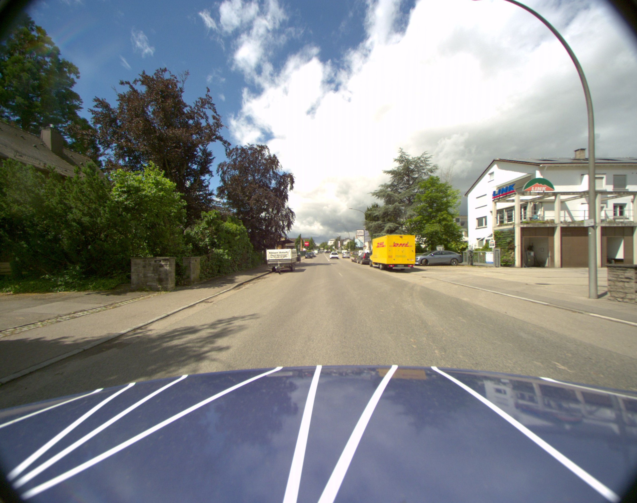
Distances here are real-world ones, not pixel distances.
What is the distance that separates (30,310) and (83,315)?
5.71 ft

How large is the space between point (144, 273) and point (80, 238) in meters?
3.07

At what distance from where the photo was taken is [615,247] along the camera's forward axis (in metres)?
19.8

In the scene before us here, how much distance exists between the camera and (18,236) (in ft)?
27.5

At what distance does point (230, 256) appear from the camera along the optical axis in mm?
14677

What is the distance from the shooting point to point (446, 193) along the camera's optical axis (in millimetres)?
24734

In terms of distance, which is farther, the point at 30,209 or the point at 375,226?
the point at 375,226

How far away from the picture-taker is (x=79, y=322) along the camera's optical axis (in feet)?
18.3

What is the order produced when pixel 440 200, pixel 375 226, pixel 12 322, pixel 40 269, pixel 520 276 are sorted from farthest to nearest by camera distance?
pixel 375 226
pixel 440 200
pixel 520 276
pixel 40 269
pixel 12 322

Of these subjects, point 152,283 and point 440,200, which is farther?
point 440,200

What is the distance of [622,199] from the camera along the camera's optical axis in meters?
21.8

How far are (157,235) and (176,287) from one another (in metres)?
3.24

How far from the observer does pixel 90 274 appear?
9.20 meters

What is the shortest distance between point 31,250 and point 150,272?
4.85 meters

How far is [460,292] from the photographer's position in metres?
9.36

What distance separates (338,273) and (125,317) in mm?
12318

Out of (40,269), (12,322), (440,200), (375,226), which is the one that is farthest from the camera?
(375,226)

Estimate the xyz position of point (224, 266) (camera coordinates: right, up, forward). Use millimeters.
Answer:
(-5773, -751, 13505)

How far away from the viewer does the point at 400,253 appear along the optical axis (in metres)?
16.9

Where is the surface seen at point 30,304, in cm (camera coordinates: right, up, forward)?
(-894, -155, 692)

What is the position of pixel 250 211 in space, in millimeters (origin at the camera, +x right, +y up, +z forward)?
(-7480, 4619, 24239)

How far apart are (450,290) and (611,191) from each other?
26794mm

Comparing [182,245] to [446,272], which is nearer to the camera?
[182,245]
